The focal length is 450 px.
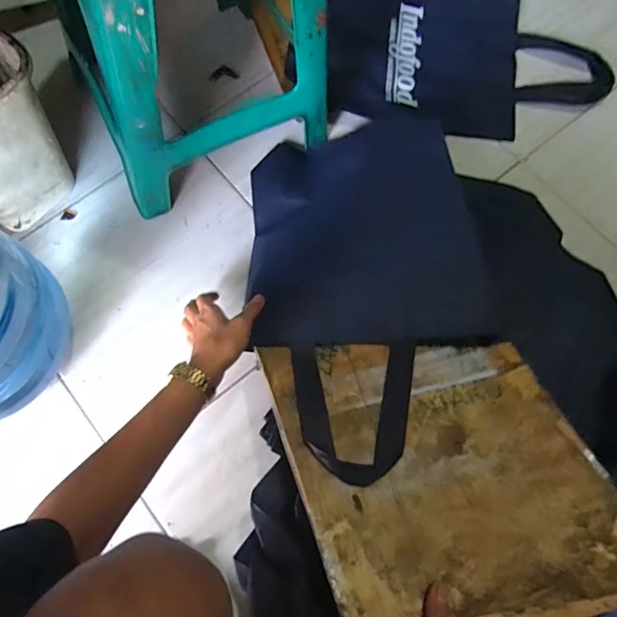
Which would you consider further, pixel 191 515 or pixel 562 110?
pixel 562 110

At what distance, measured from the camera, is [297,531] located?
0.499 meters

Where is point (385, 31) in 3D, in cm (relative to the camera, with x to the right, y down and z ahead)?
(12.4, -49.7, 88.4)

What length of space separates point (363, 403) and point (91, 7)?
0.503 m

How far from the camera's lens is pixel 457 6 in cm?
93.2

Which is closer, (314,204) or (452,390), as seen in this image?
(452,390)

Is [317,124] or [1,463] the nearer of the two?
[1,463]

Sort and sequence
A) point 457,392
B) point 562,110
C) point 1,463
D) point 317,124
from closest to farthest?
1. point 457,392
2. point 1,463
3. point 317,124
4. point 562,110

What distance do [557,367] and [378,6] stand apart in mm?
713

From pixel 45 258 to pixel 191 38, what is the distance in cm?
48.5

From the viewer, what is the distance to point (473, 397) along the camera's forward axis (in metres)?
0.530

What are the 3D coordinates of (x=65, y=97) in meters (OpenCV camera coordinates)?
(-0.449, -0.385, 0.783)

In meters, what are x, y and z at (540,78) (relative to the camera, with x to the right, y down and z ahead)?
(0.387, -0.395, 0.893)

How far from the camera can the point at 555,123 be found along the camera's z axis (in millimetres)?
875

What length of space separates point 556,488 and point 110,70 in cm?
64.2

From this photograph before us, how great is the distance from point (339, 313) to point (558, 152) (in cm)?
52.2

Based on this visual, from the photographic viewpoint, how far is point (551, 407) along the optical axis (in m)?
0.525

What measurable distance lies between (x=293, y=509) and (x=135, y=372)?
318 millimetres

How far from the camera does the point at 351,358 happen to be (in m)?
0.558

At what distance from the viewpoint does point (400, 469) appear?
0.478 metres

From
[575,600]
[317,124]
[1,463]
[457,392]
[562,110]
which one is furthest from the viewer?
[562,110]

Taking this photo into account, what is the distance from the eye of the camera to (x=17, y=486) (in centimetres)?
59.6

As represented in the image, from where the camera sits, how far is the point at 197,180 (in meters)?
0.743
